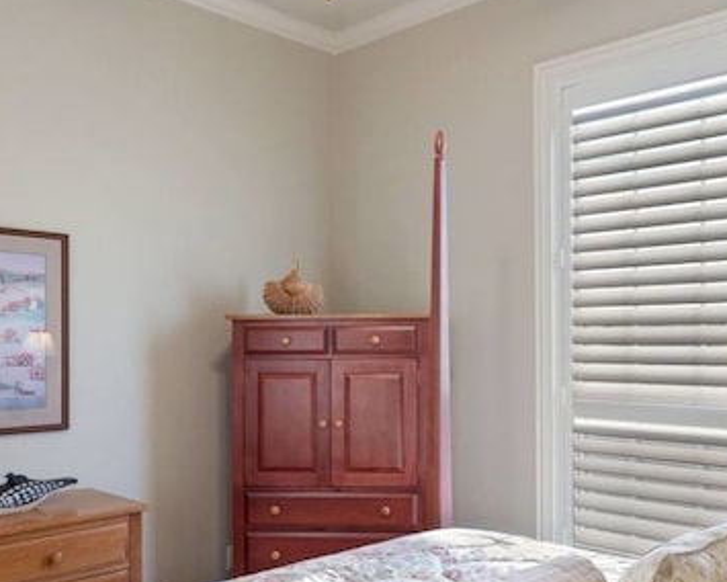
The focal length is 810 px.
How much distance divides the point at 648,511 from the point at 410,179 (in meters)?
1.80

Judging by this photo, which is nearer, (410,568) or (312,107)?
(410,568)

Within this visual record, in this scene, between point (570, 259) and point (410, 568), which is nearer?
point (410, 568)

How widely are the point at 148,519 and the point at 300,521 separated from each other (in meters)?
0.65

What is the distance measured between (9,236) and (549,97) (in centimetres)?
214

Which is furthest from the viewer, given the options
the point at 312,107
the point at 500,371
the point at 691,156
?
the point at 312,107

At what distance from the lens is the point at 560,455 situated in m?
3.17

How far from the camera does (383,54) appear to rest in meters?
3.96

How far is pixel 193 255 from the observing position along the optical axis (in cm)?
358

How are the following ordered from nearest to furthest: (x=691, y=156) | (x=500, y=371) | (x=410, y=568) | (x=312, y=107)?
1. (x=410, y=568)
2. (x=691, y=156)
3. (x=500, y=371)
4. (x=312, y=107)

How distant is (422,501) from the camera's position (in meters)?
3.14

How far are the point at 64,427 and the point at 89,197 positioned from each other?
900 mm

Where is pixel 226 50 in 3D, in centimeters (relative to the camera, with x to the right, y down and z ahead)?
(-62, -109, 376)

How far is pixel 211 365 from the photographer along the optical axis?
3600 mm

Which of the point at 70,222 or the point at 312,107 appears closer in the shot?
the point at 70,222

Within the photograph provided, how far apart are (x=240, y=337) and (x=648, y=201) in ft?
5.50

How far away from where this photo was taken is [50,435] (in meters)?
3.07

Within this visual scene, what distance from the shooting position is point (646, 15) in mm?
2998

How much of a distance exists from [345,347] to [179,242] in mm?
881

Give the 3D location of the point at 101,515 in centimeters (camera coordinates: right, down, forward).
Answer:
(-88, 76, 270)

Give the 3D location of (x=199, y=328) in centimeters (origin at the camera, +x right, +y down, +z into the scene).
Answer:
(-72, 17, 358)

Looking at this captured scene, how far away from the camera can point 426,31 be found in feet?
12.3

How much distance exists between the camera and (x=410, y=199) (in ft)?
12.4
